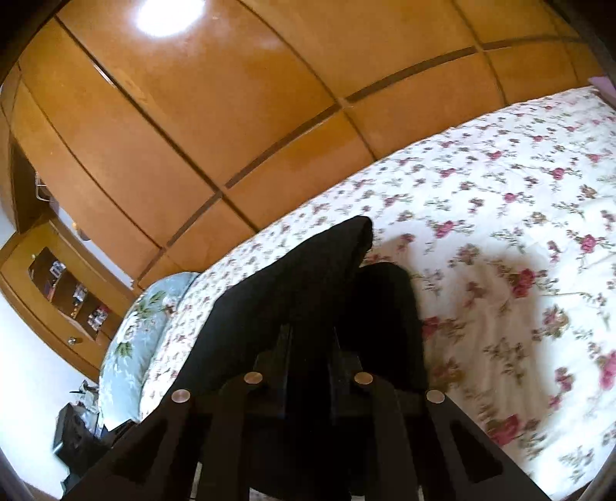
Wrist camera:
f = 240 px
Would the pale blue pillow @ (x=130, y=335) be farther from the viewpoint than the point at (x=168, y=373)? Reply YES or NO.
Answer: YES
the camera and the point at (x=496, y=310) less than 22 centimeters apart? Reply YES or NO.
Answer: YES
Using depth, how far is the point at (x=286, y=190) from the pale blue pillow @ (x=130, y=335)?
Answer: Best guess: 660 millimeters.
